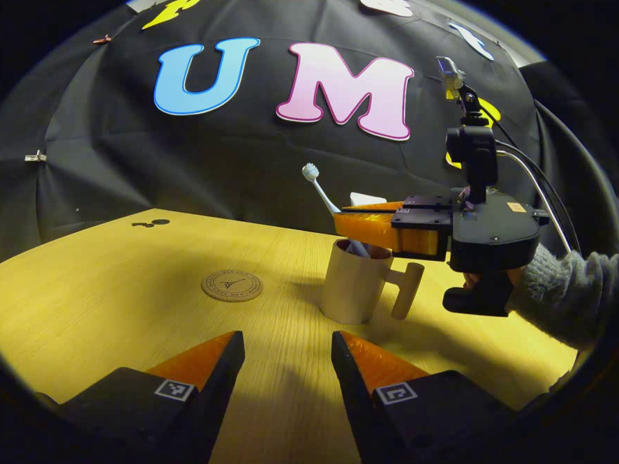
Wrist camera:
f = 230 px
please estimate depth for pixel <161, 358>
In inches, please.
=> 5.8 in.
What's the range from the camera to pixel <190, 144>, in inches?
=> 21.0 in.
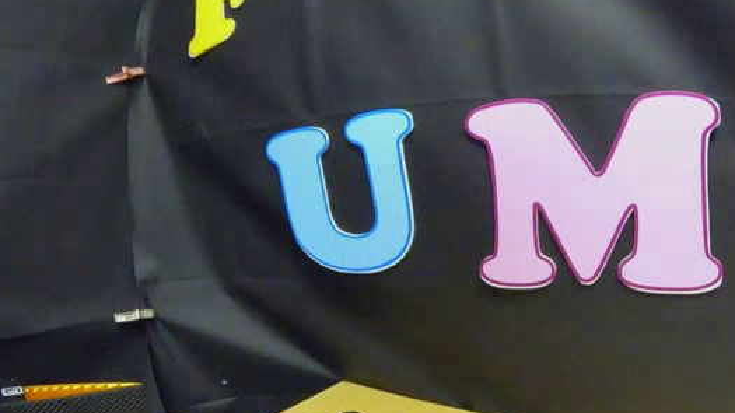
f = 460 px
please estimate depth for pixel <272, 389>
In inches, please.
=> 38.7 in.
What's the range from the camera to pixel <221, 20>, in inches?
=> 33.4 in.
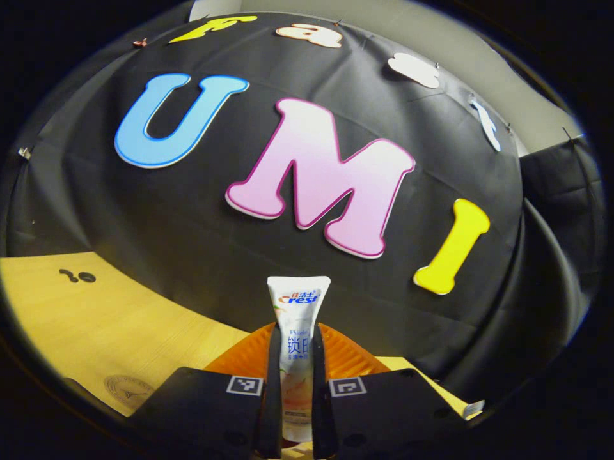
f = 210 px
please estimate depth for pixel <375, 261>
In inches, please.
=> 17.5 in.
What's the range from the camera to pixel <348, 213>, in inches?
=> 16.6 in.
